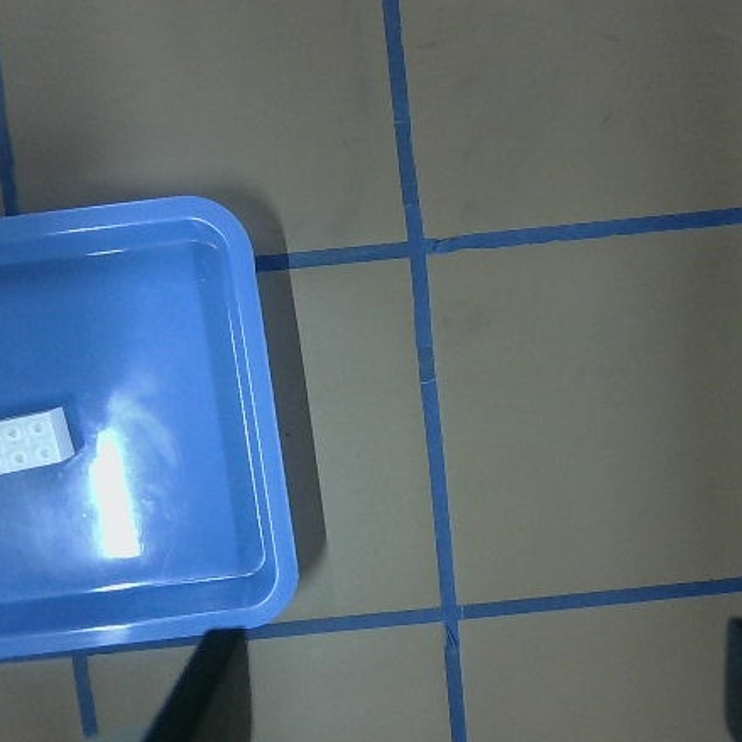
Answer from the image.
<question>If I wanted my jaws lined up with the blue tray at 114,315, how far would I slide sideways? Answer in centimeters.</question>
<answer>My estimate is 20.7 centimeters left.</answer>
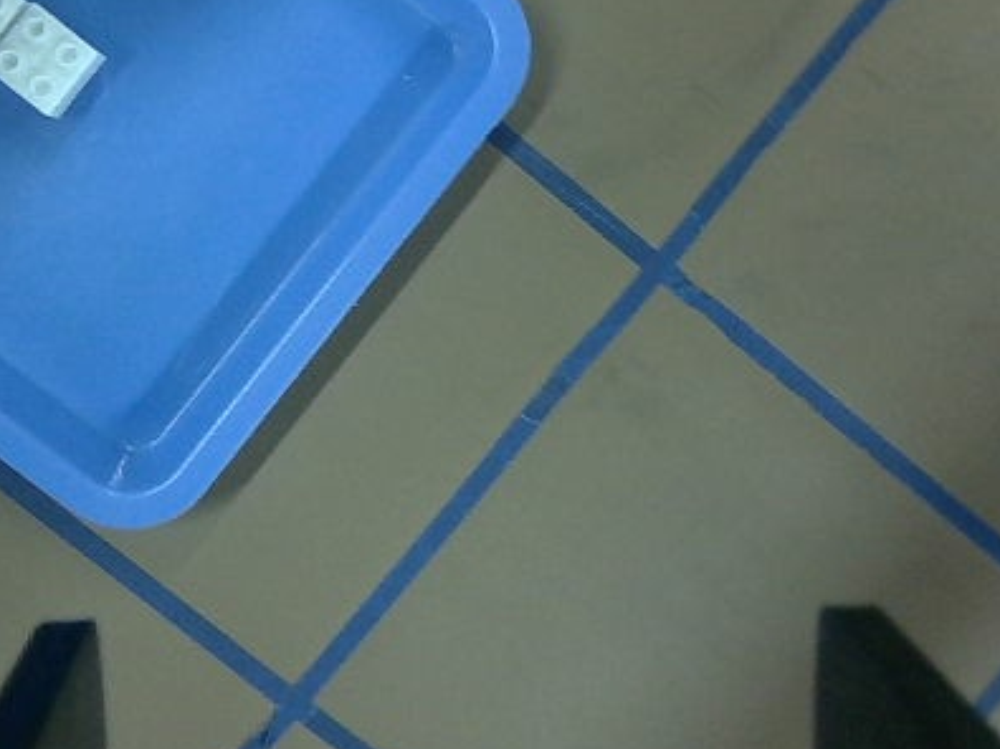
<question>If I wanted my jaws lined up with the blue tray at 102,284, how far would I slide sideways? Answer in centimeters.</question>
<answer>My estimate is 12.1 centimeters left.</answer>
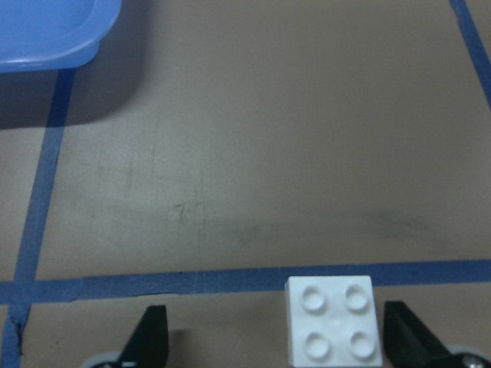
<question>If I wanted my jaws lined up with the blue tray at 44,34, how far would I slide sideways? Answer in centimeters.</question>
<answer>My estimate is 13.6 centimeters left.</answer>
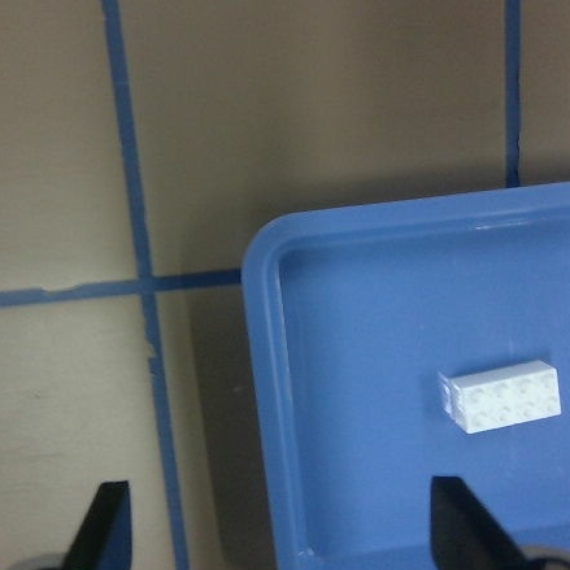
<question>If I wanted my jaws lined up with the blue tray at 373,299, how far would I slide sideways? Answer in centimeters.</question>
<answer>My estimate is 7.9 centimeters right.</answer>
